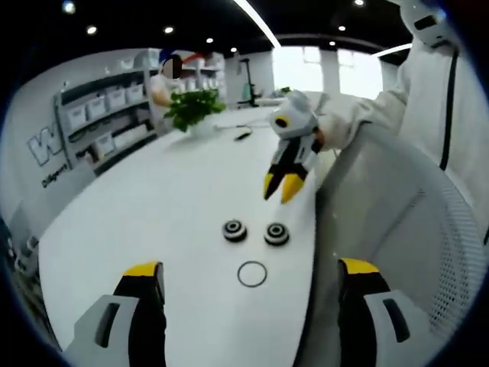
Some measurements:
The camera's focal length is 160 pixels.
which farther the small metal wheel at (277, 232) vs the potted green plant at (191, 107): potted green plant
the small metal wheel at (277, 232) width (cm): 3.9
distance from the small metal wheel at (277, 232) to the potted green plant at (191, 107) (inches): 30.5
